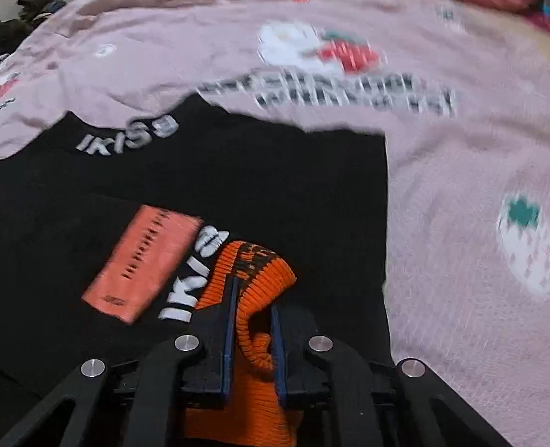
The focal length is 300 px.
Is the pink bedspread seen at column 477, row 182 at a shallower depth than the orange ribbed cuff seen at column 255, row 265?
No.

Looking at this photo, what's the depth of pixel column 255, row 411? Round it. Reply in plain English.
Pixel column 255, row 411 is at a depth of 9 centimeters.

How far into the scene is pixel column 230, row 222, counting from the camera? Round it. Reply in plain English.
The depth at pixel column 230, row 222 is 16 centimeters.

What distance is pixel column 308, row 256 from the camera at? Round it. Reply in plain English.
The distance from the camera to pixel column 308, row 256 comes out to 15 centimeters.

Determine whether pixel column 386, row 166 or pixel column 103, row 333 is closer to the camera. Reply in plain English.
For pixel column 386, row 166 versus pixel column 103, row 333, closer to the camera is pixel column 103, row 333.

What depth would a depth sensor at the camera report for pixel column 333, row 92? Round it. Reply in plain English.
Seen from the camera, pixel column 333, row 92 lies at a depth of 24 centimeters.

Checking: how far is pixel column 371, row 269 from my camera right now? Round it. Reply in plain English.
Along the camera's viewing axis, pixel column 371, row 269 is 14 centimeters out.

